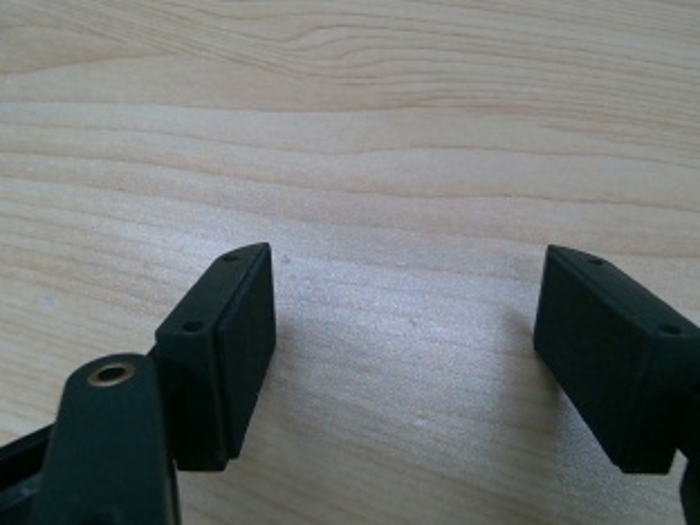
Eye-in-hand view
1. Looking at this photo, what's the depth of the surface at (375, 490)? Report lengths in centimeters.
9.9
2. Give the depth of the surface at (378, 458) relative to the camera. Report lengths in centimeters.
10.2
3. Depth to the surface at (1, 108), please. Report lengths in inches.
5.8
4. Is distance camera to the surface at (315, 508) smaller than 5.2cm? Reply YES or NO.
NO
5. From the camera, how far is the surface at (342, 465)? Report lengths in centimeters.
10.1
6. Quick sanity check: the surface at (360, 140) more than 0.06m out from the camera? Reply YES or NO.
YES
